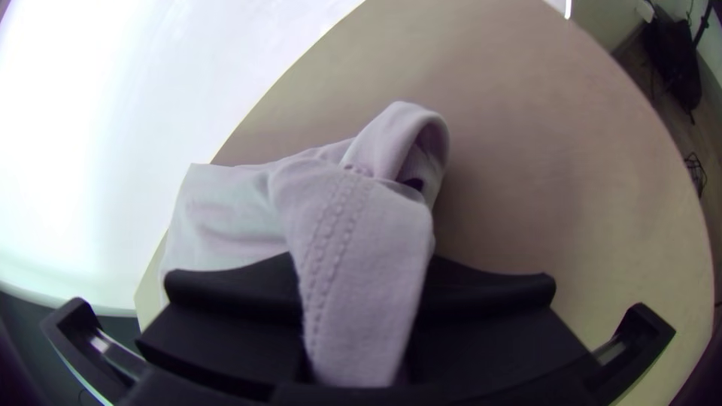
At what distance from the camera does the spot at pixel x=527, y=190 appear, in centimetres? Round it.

About 9 centimetres

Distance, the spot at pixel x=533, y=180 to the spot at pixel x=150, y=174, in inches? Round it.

About 16 inches

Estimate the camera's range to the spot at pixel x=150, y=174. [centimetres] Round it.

About 27 centimetres

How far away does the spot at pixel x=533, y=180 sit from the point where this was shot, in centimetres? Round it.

About 9 centimetres

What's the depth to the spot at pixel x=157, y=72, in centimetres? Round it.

About 17 centimetres

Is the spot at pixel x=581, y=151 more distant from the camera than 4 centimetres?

Yes

